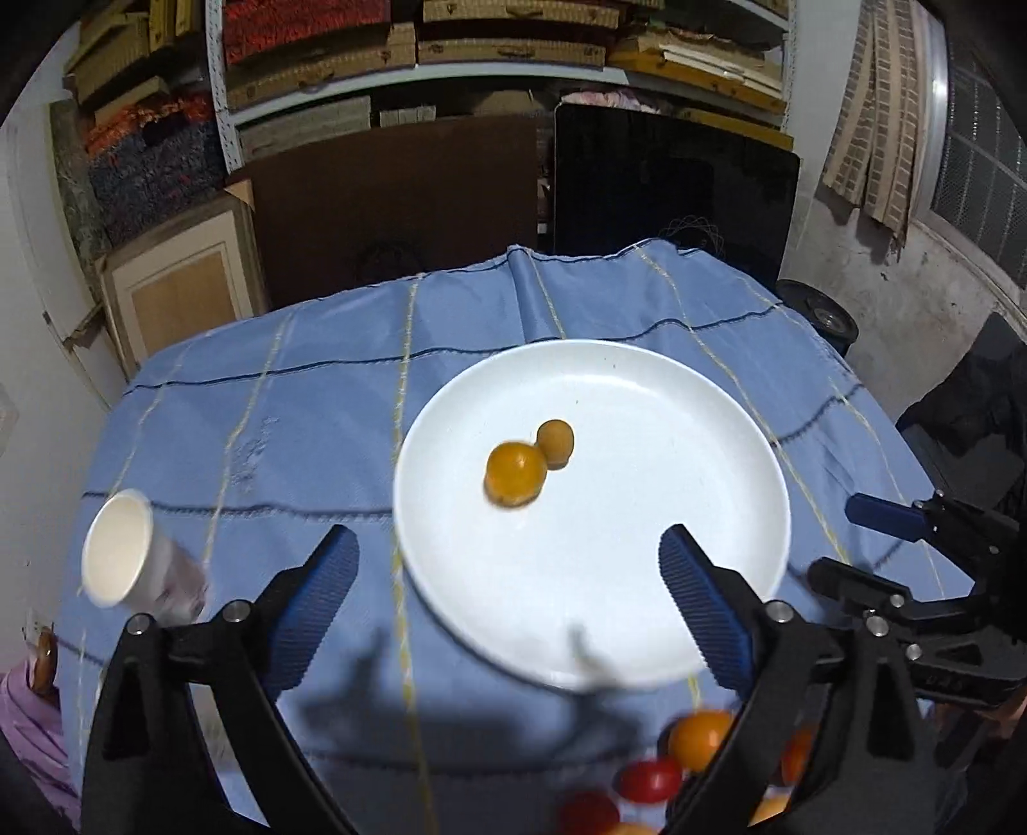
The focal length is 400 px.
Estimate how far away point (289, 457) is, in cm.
28.0
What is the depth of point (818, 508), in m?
0.241
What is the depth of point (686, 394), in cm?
29.1
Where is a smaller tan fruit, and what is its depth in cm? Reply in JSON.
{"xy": [556, 442], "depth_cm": 25.3}
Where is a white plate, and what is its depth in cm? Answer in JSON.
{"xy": [642, 611], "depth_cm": 20.0}
